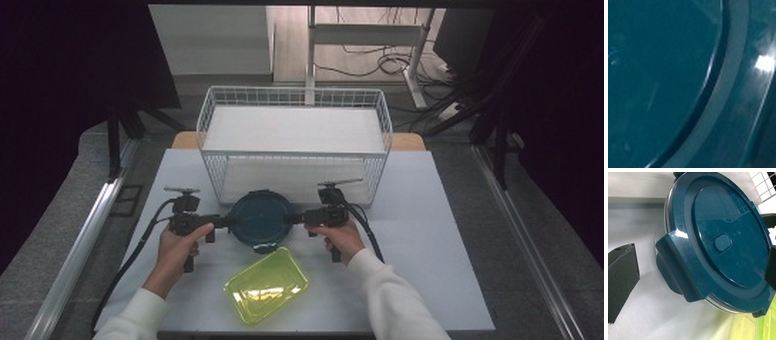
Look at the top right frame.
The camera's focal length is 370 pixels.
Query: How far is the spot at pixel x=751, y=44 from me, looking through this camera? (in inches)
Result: 4.3 inches or so.
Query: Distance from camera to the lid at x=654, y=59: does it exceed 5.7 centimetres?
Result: Yes
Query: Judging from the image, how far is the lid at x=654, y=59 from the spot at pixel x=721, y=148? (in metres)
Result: About 0.050 metres.
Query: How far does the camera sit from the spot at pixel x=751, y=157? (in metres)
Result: It's 0.096 metres away.
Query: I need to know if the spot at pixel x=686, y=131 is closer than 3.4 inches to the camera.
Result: No
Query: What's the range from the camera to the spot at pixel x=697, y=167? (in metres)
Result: 0.107 metres or so.
